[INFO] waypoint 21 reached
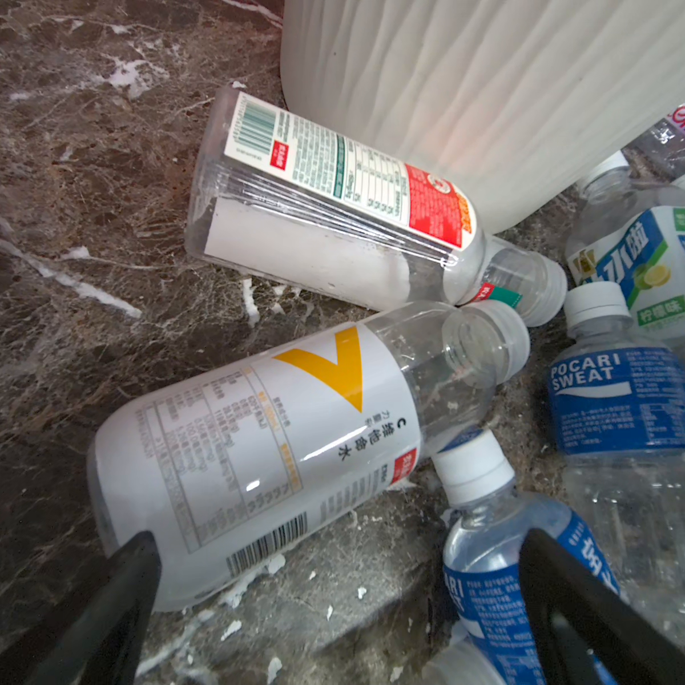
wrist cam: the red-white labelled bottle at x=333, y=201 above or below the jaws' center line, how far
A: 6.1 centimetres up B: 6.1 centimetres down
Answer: A
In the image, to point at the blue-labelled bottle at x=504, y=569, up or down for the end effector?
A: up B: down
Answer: B
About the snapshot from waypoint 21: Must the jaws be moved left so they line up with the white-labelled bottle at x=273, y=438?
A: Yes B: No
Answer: A
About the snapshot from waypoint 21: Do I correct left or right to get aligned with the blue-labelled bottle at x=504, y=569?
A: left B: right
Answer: B
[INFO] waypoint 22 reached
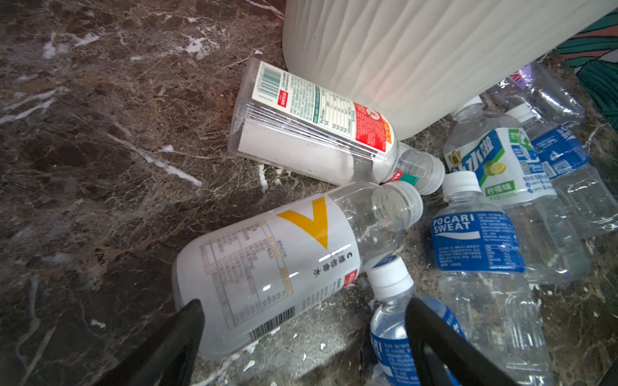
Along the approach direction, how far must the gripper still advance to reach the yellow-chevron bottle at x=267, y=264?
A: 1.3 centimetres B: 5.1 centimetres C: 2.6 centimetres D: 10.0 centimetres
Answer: C
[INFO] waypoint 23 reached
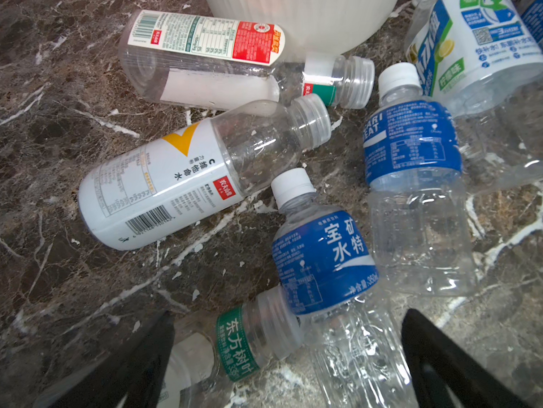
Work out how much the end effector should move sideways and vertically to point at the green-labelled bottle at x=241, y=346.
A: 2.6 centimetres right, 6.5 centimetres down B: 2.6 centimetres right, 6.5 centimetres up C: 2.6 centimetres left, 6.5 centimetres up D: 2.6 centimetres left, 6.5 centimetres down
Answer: D
